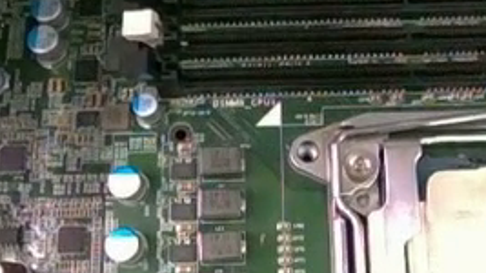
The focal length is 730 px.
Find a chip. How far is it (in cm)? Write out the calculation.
Position in the image: (217, 202)
Opposite edges: (199, 203), (244, 203)
Apparent size = 244 - 199 = 45 px
Physical size ≈ 1.1 cm
Distance = focal length × physical size / apparent size = 730 × 1.1 / 45 = 17.8 cm
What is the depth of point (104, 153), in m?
0.183
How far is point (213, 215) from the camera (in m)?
0.173
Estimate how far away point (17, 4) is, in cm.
19.6
